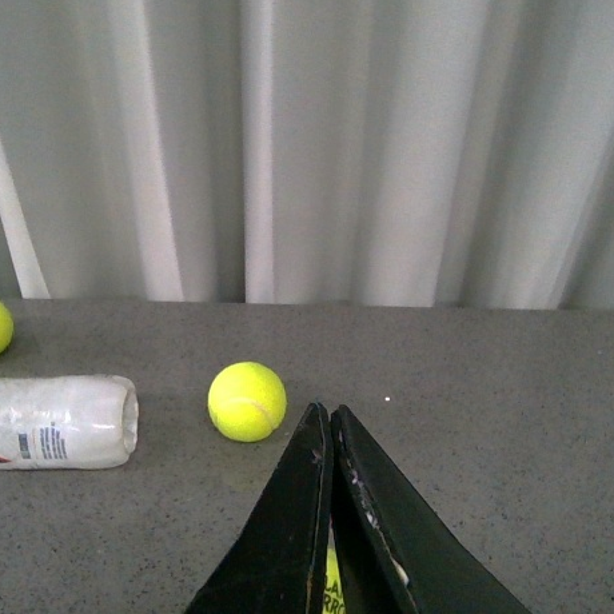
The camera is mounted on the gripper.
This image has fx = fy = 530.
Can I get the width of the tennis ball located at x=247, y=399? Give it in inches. around 2.6 inches
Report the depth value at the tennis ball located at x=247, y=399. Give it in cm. around 43.3 centimetres
